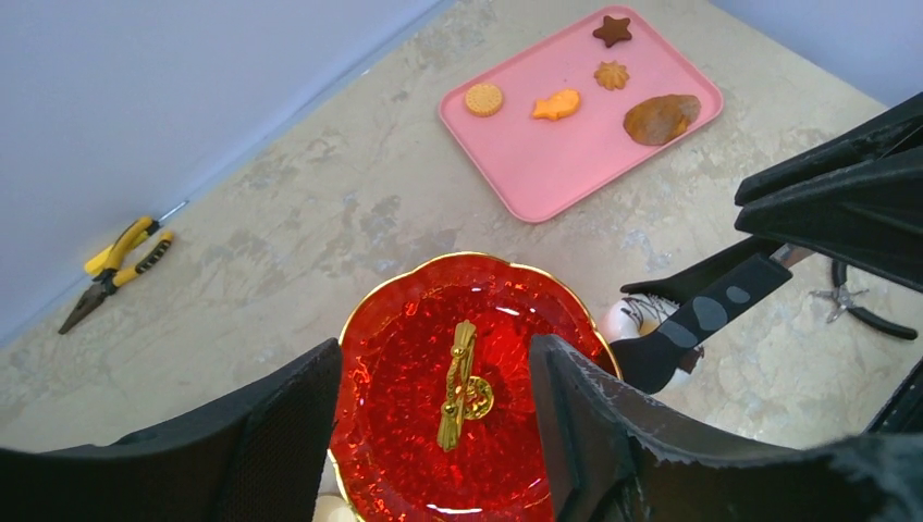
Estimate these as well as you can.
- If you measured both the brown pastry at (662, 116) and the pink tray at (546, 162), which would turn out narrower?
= brown pastry
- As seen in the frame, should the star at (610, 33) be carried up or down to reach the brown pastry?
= down
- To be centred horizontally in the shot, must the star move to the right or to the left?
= left
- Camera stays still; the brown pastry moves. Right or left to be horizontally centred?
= left
